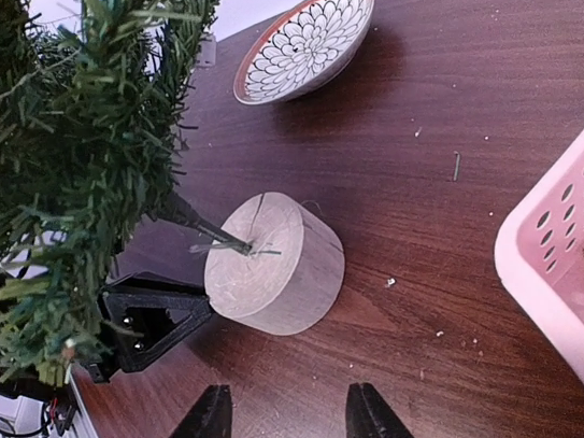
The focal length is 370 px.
(1) To center the gripper on the patterned bowl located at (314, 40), go left or right?
Solution: Relative to my fingers, the patterned bowl is on my right.
(2) Based on the wrist camera, what up or down move of the end effector aligns it with the patterned bowl? Answer in millimetres.
Solution: In the gripper frame, the vertical correction needed to align with the patterned bowl is 109 mm up.
(3) Compute the depth of the patterned bowl in camera coordinates. Answer in millimetres.
Solution: The patterned bowl has a depth from the camera of 425 mm.
